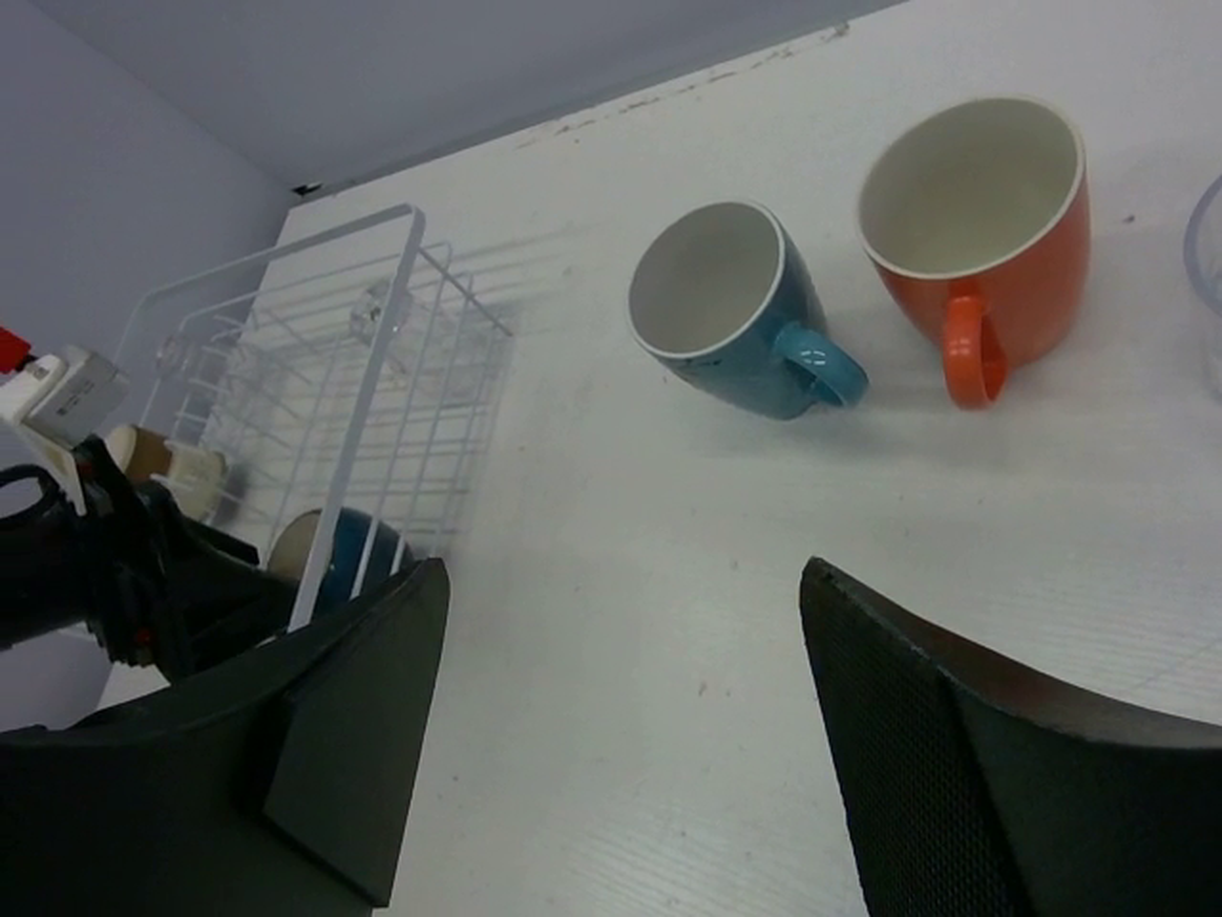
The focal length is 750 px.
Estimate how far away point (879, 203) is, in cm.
29.9
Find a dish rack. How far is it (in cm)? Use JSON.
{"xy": [340, 381], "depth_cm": 65.7}
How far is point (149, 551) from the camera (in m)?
0.35
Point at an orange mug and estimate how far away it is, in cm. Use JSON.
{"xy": [974, 211], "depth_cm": 31.0}
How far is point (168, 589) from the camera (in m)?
0.35
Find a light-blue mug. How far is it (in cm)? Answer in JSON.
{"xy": [722, 304], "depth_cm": 38.3}
